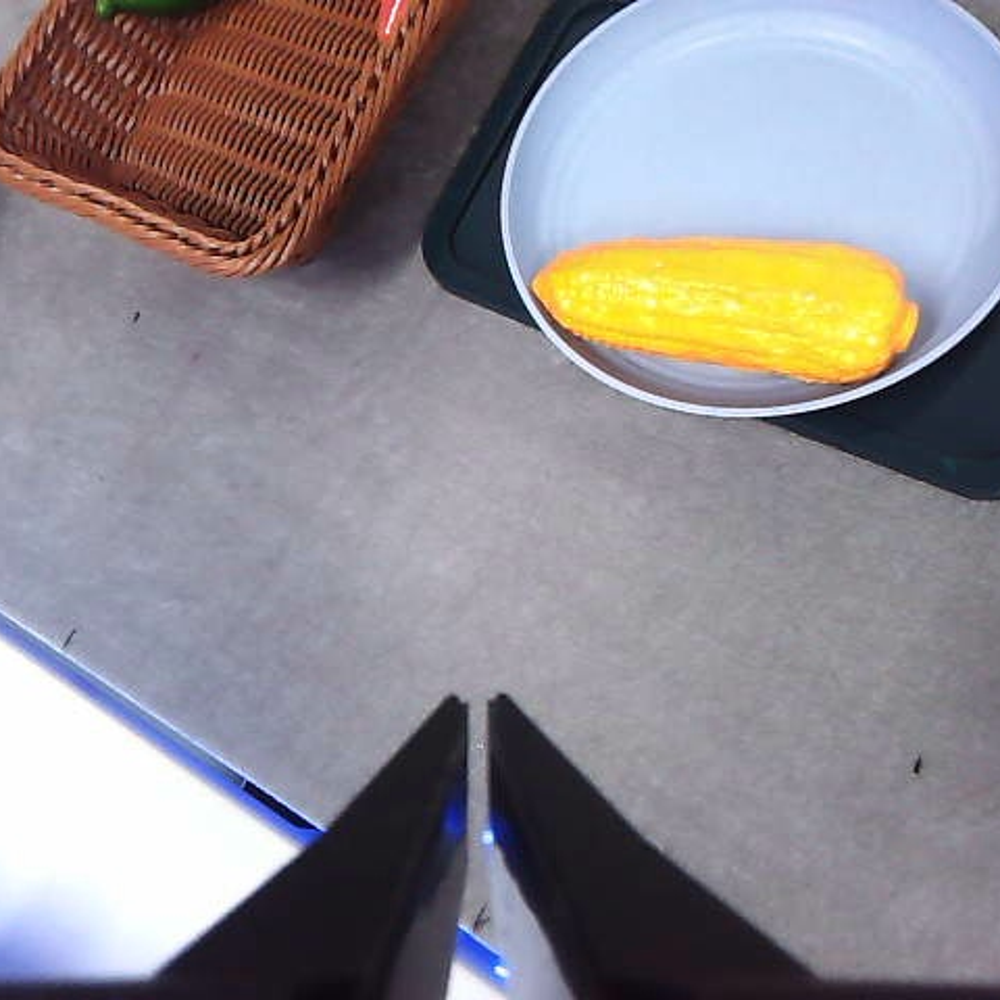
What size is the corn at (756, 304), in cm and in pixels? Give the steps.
Actual size ~ 13.7 cm
Opposite edges: (534, 280), (917, 322)
Size in pixels = sqrt((917 - 534)**2 + (322 - 280)**2) = 385 px
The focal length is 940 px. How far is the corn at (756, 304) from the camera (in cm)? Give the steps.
Distance = focal length * actual size / size in pixels = 940 * 13.7 / 385 = 33.4 cm
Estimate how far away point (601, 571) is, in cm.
36.7
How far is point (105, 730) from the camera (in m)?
0.406
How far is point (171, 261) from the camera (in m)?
0.470
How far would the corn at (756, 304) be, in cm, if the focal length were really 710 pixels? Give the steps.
Distance = focal length * actual size / size in pixels = 710 * 13.7 / 385 = 25.3 cm
